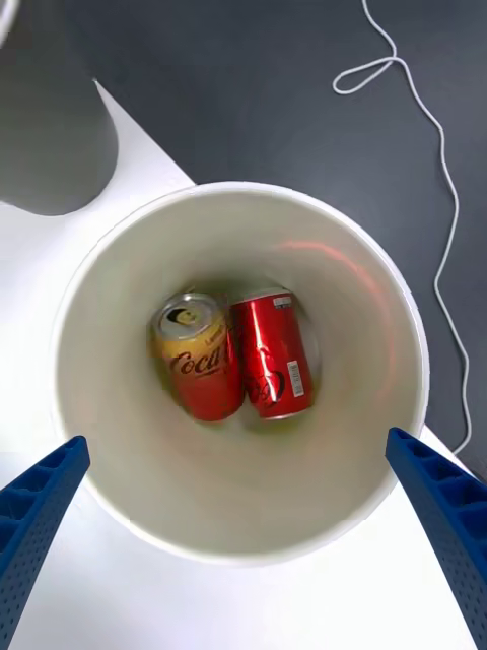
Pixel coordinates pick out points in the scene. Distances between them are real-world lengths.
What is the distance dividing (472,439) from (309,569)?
2.875ft

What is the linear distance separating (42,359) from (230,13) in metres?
1.17

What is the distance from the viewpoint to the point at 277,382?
1.169 ft

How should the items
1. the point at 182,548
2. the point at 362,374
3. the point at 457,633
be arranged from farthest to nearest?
the point at 457,633
the point at 362,374
the point at 182,548

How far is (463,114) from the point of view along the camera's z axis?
111.5cm

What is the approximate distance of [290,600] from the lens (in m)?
0.43

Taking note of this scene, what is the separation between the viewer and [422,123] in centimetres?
110.9

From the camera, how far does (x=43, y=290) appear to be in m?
0.47

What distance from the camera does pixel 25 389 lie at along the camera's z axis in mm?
460

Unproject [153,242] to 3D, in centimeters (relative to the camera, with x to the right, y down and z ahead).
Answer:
(-5.4, -5.4, 25.0)

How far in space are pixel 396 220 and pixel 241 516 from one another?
1.06 meters

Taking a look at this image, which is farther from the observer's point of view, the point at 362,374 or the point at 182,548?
the point at 362,374

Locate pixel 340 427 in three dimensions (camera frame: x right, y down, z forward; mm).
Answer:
(76, 75, 302)

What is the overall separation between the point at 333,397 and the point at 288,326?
0.243 ft

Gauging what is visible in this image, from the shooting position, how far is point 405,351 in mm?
231

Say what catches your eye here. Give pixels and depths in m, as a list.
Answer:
- can (197,355): 0.313 m

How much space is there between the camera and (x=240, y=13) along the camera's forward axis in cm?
113.2

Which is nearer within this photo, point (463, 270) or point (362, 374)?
point (362, 374)
